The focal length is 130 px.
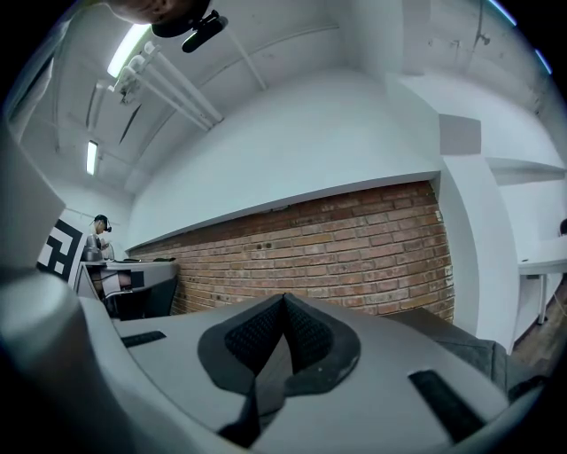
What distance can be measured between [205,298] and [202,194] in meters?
0.873

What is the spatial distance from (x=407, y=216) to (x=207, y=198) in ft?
4.458

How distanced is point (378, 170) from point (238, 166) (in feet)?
2.987

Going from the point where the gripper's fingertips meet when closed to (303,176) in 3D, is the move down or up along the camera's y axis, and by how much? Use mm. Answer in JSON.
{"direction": "up", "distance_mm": 330}

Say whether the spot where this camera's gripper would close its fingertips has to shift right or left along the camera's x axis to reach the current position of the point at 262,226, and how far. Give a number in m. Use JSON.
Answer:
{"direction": "left", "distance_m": 0.138}

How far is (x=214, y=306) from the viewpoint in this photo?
0.881m

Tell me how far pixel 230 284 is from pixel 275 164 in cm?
86.3

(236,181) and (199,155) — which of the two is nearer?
(236,181)

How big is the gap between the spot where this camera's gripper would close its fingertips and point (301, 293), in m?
0.664

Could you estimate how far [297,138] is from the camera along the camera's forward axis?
0.783 meters

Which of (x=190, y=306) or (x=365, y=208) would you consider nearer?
(x=365, y=208)

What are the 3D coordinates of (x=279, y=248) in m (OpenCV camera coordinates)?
(-0.030, 0.126, 0.799)

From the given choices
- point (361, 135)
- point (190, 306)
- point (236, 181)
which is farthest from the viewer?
point (190, 306)

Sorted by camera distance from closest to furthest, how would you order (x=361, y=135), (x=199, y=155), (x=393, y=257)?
(x=393, y=257) → (x=361, y=135) → (x=199, y=155)

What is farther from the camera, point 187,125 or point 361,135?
point 187,125

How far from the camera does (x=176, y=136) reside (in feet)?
5.425

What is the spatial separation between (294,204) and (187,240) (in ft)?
3.772

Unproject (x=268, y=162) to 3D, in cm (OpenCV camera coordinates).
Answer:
(-10.2, -42.5, 81.8)

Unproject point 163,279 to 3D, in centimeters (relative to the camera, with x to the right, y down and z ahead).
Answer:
(-109.1, 46.7, 91.7)

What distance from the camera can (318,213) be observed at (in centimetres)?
76.0

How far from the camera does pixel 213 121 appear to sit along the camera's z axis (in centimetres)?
131.7

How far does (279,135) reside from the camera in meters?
0.851

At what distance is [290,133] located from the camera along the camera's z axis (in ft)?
2.682

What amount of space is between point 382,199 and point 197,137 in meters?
2.263

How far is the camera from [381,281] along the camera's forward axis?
1.812 ft

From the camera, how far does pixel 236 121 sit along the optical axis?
1.155 metres

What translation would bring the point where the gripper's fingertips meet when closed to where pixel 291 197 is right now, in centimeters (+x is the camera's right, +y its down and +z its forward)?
(4.6, -21.7, 59.9)
